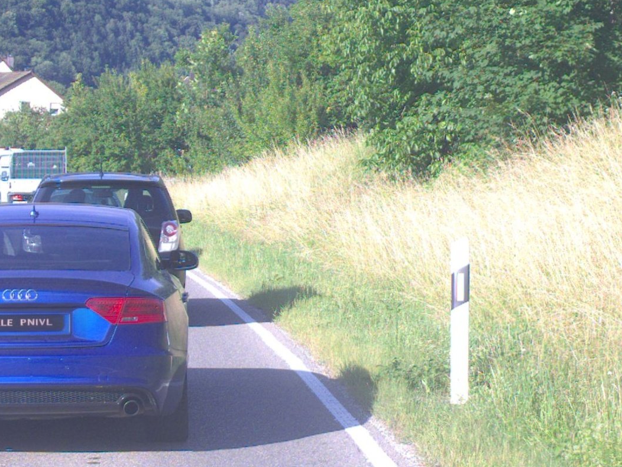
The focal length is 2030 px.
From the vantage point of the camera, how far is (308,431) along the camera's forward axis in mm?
12617

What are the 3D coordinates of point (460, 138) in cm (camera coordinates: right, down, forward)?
(306, -193, 4165)

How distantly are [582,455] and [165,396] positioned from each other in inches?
87.0

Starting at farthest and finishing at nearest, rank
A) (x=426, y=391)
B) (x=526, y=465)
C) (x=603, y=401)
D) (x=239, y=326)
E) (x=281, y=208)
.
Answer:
(x=281, y=208)
(x=239, y=326)
(x=426, y=391)
(x=603, y=401)
(x=526, y=465)

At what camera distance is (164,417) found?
427 inches

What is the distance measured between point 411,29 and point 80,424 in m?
30.9

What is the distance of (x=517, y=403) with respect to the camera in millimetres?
11995

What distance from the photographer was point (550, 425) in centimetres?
1126

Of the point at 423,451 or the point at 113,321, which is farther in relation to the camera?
the point at 423,451

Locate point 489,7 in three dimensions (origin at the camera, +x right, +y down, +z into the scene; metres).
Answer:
(3.12, -3.90, 35.42)

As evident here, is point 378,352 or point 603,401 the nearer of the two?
point 603,401

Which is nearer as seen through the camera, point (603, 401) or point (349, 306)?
point (603, 401)

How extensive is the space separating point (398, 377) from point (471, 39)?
21.5m

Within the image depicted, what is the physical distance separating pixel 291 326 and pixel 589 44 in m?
13.4

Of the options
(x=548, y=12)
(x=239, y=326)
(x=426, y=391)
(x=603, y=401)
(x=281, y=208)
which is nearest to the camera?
(x=603, y=401)

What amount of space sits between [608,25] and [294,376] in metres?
18.7

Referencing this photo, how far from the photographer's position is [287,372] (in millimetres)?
16364

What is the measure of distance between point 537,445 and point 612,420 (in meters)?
0.63

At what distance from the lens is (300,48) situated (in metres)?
72.5

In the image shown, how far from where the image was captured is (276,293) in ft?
82.7

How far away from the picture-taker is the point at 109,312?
10.7m

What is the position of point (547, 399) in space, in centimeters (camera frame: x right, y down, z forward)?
(137, 95, 1176)

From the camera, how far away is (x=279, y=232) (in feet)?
125
